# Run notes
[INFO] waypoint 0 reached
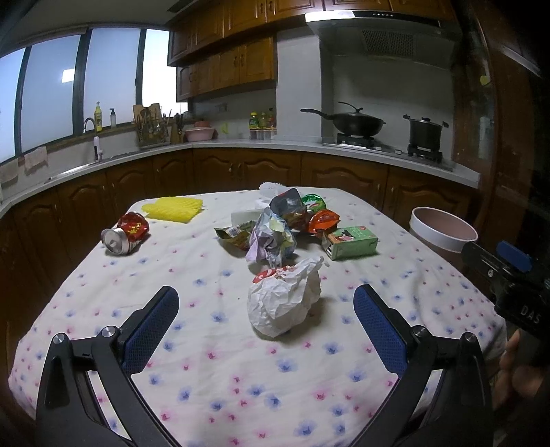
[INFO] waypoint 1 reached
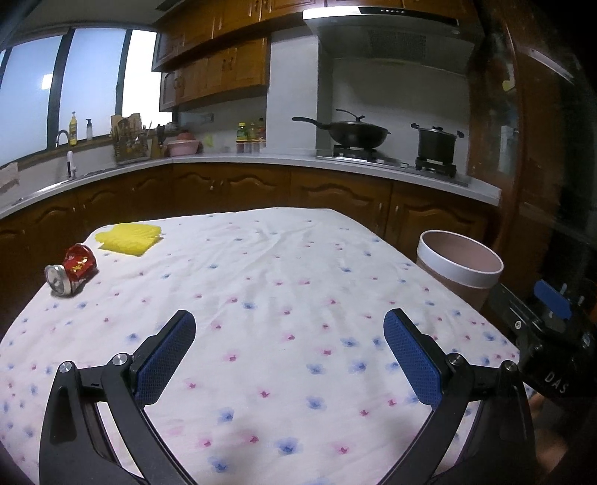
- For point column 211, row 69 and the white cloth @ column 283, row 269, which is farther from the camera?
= point column 211, row 69
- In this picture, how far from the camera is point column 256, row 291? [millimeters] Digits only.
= 286
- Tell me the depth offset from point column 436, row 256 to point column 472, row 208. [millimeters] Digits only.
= 351
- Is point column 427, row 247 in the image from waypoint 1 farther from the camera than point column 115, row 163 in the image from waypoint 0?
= No.
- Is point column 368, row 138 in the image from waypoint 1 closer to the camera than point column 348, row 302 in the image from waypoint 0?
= No.
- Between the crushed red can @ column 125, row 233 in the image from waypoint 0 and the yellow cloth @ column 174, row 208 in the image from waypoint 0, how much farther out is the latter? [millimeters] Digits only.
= 161
